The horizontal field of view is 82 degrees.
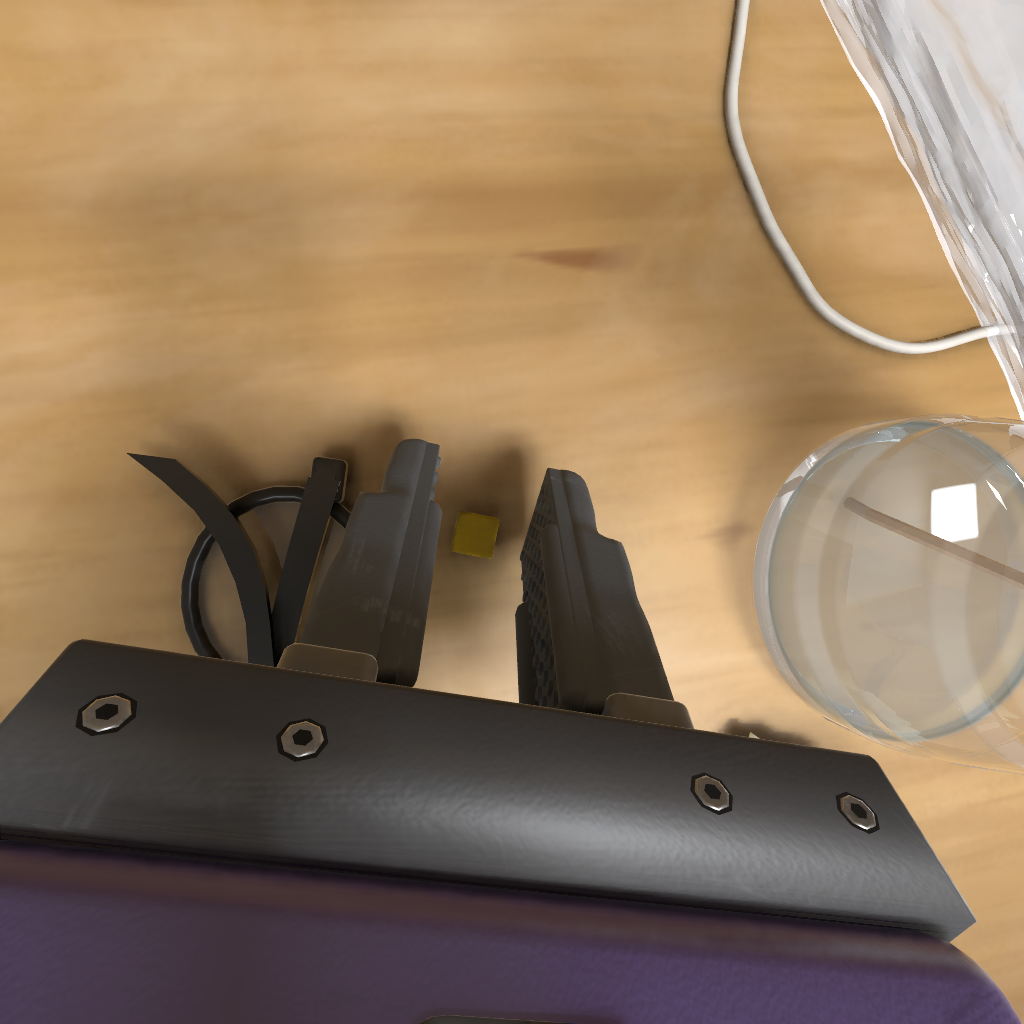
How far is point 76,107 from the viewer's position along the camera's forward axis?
0.521 ft

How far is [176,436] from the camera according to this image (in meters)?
0.16

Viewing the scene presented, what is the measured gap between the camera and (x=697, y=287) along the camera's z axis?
7.27 inches

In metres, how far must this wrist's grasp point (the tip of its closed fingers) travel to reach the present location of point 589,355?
0.06

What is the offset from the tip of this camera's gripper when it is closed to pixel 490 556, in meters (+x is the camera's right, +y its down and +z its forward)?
(0.001, 0.015, 0.016)

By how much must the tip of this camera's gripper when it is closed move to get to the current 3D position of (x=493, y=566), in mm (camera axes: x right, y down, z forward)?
(2, 19, 22)

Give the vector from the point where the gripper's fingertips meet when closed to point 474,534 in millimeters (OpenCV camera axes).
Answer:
(-3, 9, 15)

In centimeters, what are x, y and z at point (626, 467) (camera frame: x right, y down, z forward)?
(3.5, -1.4, 18.1)

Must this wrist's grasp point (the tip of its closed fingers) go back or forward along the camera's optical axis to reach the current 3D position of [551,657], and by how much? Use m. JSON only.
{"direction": "back", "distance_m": 0.047}

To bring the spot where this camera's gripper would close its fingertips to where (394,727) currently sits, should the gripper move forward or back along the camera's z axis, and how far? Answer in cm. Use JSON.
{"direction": "back", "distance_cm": 9.2}

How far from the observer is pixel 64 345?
6.23 inches

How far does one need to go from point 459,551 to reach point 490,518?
0.01 meters

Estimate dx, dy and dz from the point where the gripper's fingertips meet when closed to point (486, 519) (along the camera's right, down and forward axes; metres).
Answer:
(0.000, 0.005, 0.016)

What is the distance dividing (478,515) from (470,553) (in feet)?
0.04

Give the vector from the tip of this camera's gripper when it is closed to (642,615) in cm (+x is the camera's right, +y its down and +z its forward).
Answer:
(3.1, 2.1, -4.9)

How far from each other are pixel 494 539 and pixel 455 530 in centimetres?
1.1

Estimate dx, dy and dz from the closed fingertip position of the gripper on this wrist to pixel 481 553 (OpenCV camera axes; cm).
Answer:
(-0.1, 1.4, 1.6)

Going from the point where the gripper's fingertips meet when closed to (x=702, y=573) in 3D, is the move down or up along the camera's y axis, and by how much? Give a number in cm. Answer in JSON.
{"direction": "down", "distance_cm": 2.2}

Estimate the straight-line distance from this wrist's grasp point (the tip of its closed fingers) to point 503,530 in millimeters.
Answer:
25

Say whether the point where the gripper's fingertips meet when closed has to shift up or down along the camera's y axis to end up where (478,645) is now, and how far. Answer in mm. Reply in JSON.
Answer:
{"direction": "down", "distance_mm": 42}
